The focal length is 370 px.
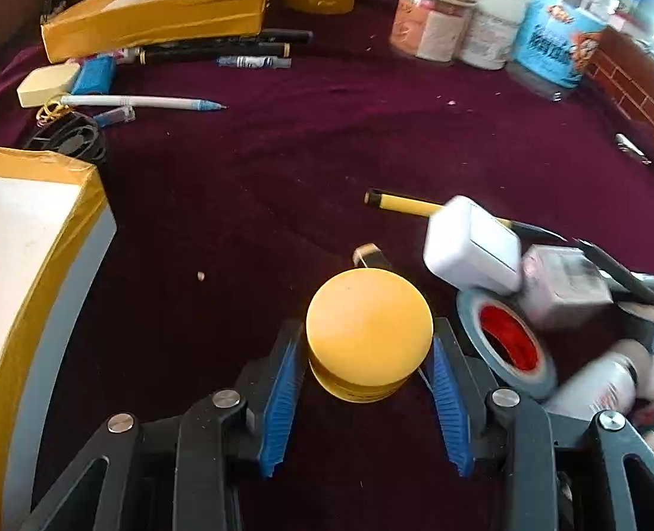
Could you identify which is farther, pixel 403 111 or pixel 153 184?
pixel 403 111

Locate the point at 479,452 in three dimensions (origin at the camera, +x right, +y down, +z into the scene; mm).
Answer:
(30, 40, 64)

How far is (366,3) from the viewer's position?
458 millimetres

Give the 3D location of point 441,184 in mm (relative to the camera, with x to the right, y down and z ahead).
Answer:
(76, -54, 232)

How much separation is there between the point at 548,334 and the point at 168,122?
28.2 centimetres

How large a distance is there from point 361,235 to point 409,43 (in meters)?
0.268

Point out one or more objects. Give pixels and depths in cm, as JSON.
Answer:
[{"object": "white adapter", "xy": [472, 242], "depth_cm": 15.8}, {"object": "round yellow tin", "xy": [369, 320], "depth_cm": 10.8}]

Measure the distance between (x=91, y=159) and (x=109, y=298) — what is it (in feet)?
0.273

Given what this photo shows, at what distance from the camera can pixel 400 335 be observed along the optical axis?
0.349 feet

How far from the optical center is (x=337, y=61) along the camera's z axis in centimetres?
31.5

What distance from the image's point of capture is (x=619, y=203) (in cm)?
26.1

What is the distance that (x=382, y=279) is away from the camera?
115 mm

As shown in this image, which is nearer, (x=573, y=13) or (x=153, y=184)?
(x=153, y=184)

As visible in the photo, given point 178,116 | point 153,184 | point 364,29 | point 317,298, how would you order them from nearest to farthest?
point 317,298 < point 153,184 < point 178,116 < point 364,29

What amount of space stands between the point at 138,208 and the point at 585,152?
40.4 cm

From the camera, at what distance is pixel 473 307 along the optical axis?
145mm

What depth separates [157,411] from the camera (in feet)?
0.431

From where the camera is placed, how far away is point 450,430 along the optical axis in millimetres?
80
